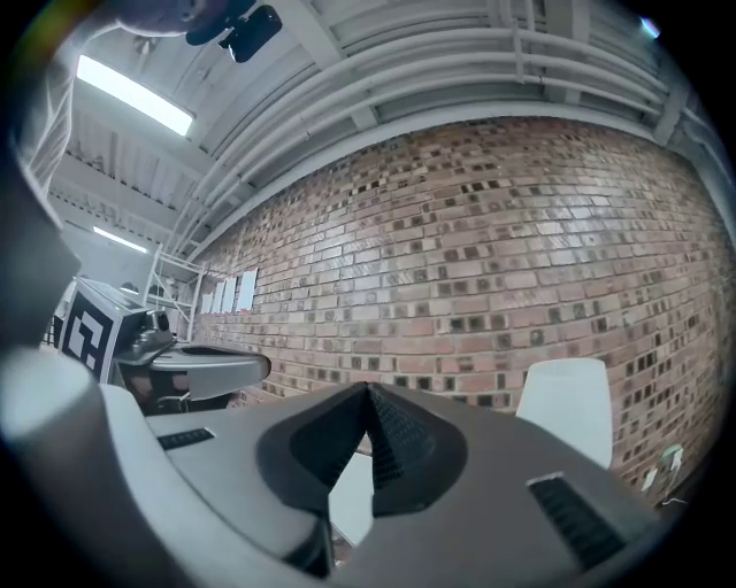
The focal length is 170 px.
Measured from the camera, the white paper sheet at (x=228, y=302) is 44.5 in away.
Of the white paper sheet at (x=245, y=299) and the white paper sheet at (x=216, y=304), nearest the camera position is the white paper sheet at (x=245, y=299).
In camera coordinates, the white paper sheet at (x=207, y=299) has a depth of 54.8 in.
